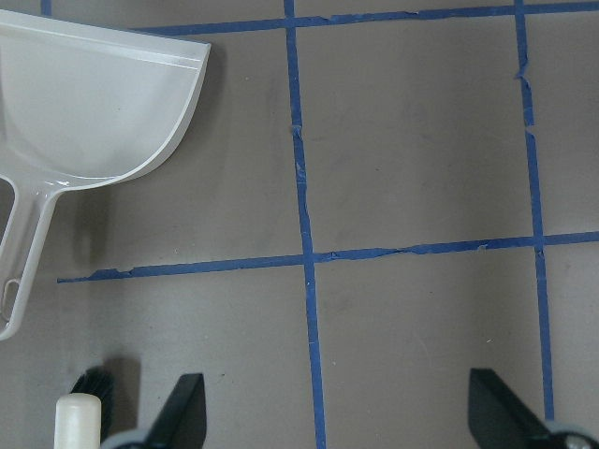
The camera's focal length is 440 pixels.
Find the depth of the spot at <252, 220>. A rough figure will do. 44 cm from the camera.
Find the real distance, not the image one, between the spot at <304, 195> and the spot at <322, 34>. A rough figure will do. About 16 cm.
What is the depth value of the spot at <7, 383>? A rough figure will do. About 43 cm from the camera.
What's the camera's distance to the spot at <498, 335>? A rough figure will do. It's roughly 45 cm from the lens.
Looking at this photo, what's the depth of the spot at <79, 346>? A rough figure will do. It's roughly 43 cm from the lens.
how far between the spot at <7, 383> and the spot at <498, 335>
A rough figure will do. Roughly 50 cm in a straight line.
